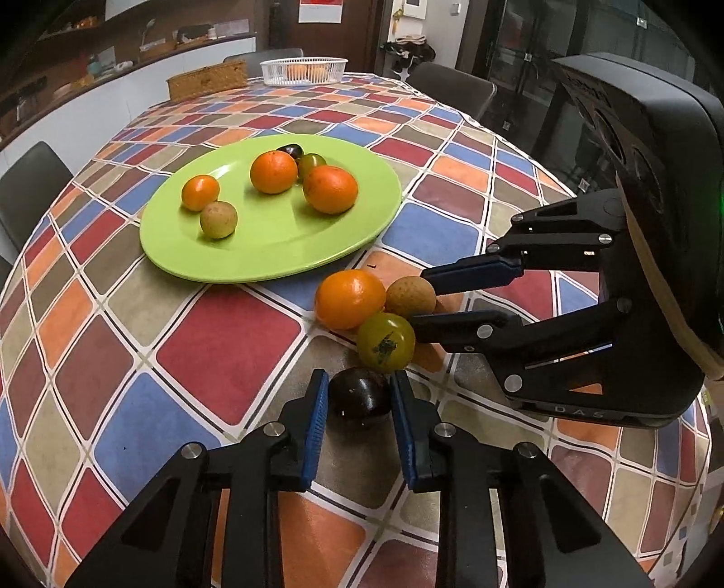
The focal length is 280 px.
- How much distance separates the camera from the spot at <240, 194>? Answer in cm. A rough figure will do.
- It's 21 cm away.
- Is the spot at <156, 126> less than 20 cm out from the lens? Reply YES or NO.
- NO
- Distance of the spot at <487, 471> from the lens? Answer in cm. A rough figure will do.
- I'd say 6 cm.
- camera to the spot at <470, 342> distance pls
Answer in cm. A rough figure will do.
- Depth: 12 cm.
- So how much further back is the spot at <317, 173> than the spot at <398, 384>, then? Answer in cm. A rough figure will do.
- About 7 cm.
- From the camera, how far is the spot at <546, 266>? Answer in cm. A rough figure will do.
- It's roughly 12 cm from the lens.
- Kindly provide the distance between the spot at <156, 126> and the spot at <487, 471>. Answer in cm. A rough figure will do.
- Straight line: 75 cm.
